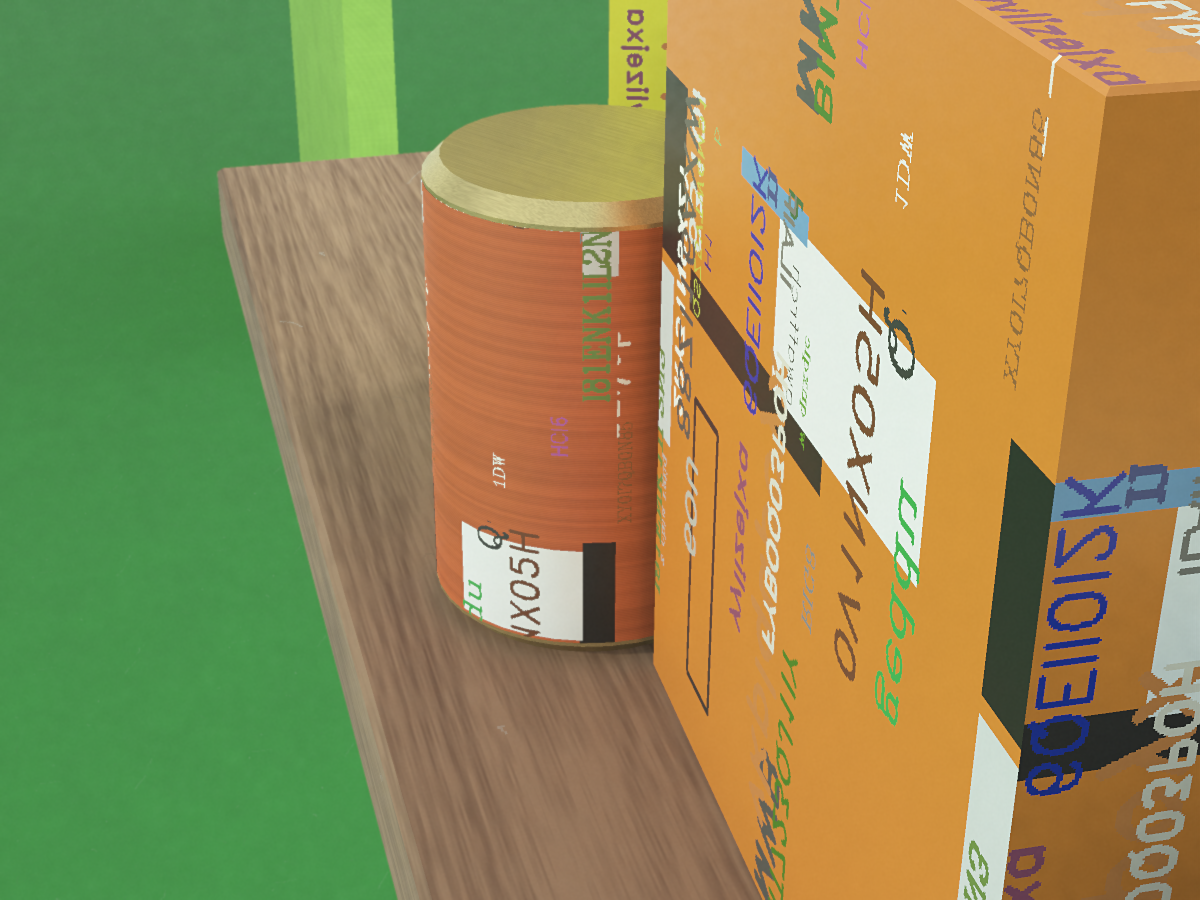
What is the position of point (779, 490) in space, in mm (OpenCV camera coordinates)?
(31, 7, 333)

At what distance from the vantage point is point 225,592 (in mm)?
1962

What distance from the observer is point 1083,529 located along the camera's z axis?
0.230 metres

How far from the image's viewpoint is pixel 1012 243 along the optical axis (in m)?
0.230

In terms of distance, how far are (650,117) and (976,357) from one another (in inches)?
8.49

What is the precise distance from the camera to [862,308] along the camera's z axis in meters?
0.283

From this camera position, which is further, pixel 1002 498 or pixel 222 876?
pixel 222 876

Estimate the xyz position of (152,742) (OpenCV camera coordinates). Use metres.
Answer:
(-0.402, 0.263, 1.735)

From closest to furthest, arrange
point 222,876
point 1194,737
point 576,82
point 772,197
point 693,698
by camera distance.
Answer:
1. point 1194,737
2. point 772,197
3. point 693,698
4. point 222,876
5. point 576,82

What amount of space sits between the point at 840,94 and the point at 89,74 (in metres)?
3.476

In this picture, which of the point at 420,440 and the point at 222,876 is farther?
the point at 222,876

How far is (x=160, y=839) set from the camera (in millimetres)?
1615

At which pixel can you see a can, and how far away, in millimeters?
(547, 370), 411 millimeters

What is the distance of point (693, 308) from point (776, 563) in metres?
0.061

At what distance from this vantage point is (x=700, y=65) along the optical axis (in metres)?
0.354

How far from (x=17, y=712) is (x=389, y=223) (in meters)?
1.220

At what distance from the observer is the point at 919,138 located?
25.5 centimetres

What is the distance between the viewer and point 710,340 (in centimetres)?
36.6
